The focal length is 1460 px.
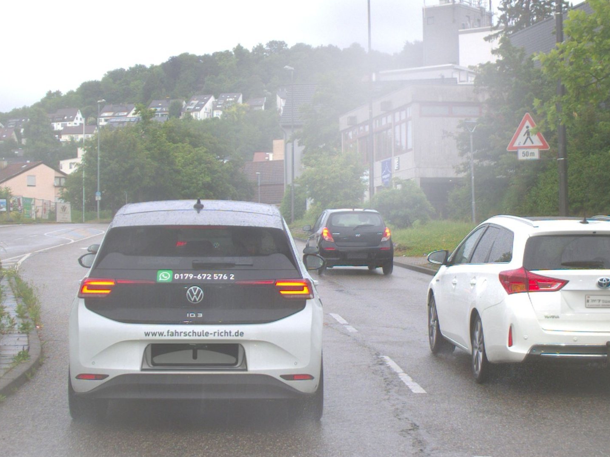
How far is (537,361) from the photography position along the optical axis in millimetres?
11377

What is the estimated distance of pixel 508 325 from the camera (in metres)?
11.7

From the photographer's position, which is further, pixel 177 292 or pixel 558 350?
pixel 558 350

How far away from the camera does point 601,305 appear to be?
1142 centimetres

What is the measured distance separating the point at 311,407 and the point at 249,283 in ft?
2.91

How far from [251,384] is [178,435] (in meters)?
0.72

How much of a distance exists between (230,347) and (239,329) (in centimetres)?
13

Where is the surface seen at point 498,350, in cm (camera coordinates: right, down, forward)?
(155, 97, 1172)

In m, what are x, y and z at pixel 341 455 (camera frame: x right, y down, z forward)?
(0.23, 1.41, 9.14)

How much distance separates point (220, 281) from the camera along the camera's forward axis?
9.26 metres

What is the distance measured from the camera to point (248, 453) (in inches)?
361

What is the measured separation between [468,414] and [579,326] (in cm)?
113

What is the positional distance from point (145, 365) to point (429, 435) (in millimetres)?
2045

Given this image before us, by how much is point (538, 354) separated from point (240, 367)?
3064 millimetres

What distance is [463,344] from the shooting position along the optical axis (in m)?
13.9

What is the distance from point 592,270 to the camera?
11.5 m

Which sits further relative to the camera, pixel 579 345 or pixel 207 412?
pixel 579 345

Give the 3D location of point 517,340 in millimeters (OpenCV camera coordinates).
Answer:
(1680, 878, 11558)

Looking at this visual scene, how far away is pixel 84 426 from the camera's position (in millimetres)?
9262

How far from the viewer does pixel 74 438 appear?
370 inches
